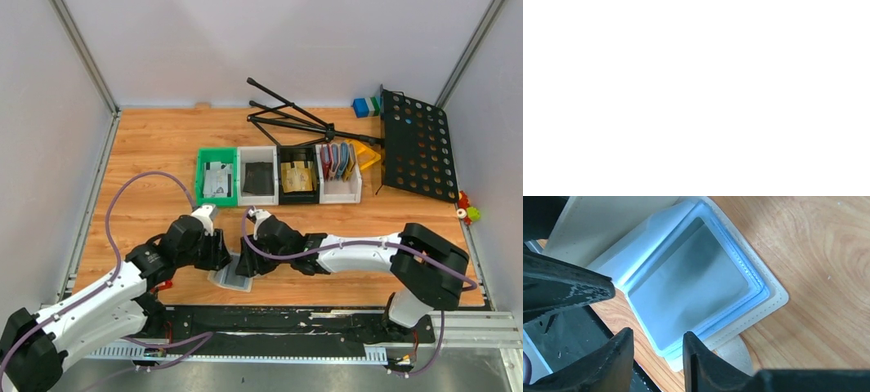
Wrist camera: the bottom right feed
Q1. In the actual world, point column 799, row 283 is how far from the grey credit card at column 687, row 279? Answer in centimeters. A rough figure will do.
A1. Around 7 cm.

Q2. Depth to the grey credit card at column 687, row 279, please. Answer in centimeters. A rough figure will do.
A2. Estimated at 17 cm.

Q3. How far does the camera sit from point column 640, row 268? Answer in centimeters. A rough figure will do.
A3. Estimated at 18 cm.

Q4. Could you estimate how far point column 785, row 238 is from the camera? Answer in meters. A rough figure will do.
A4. It's 0.14 m away.

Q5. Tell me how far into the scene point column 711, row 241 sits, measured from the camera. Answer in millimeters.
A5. About 158 mm.

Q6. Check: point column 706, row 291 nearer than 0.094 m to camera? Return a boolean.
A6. False

